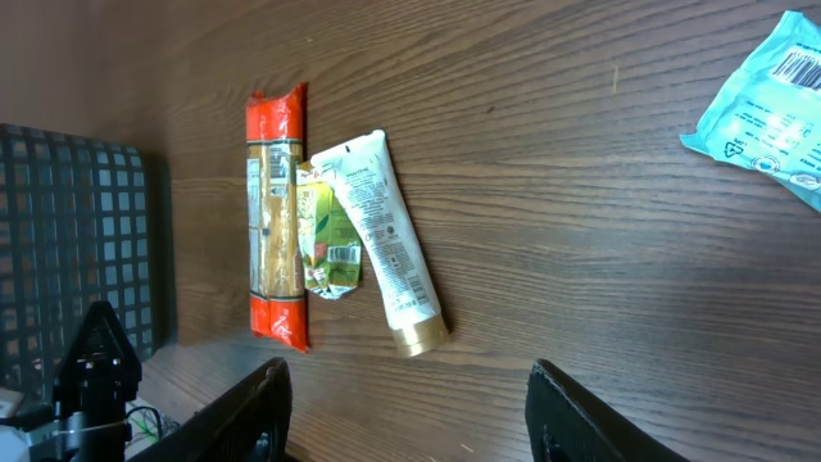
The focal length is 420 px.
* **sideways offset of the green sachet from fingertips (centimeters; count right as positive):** -8.2
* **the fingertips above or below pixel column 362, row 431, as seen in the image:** above
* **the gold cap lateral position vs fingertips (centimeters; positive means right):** 1.1
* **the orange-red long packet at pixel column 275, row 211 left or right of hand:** left
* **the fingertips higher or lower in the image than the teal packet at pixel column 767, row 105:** lower
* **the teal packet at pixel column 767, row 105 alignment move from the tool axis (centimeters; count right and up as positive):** 19.6, 3.9
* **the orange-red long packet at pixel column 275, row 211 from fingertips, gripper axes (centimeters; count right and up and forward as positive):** -15.3, -10.8, 36.9
